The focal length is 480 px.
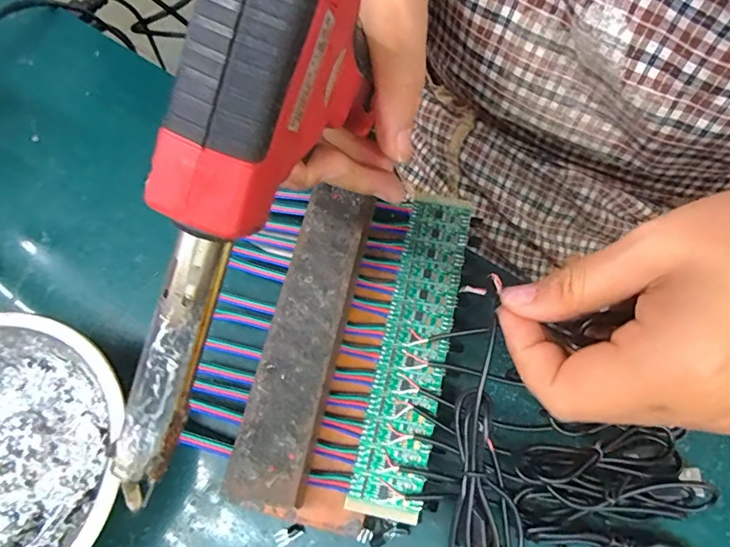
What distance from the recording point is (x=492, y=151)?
31.1 cm

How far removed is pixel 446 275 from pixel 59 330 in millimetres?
186

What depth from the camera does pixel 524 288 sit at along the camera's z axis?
18.8 centimetres

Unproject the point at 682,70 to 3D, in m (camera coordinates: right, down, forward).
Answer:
(0.134, -0.085, 0.189)

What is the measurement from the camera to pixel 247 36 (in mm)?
116

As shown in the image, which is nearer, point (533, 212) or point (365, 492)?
point (365, 492)

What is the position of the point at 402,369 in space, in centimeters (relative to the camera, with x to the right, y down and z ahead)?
(2.0, 4.8, 23.6)

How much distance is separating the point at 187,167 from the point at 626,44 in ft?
0.605

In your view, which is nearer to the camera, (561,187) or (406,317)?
(406,317)

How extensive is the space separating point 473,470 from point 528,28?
204mm

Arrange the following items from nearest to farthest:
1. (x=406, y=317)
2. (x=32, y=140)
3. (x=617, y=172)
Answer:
(x=406, y=317)
(x=617, y=172)
(x=32, y=140)

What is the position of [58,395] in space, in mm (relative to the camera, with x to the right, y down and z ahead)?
(-150, 61, 250)

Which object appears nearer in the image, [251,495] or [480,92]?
[251,495]

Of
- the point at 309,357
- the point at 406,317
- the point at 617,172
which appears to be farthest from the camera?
the point at 617,172

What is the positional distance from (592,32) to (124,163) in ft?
0.901

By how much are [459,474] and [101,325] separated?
0.666 feet

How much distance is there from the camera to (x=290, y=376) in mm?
219

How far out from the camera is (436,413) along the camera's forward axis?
0.226 metres

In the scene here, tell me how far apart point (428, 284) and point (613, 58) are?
0.442 ft

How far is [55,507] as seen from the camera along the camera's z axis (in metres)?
0.229

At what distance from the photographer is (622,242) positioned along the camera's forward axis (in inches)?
6.42

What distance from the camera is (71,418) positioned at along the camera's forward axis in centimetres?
24.4

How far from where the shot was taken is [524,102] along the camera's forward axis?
24.8cm
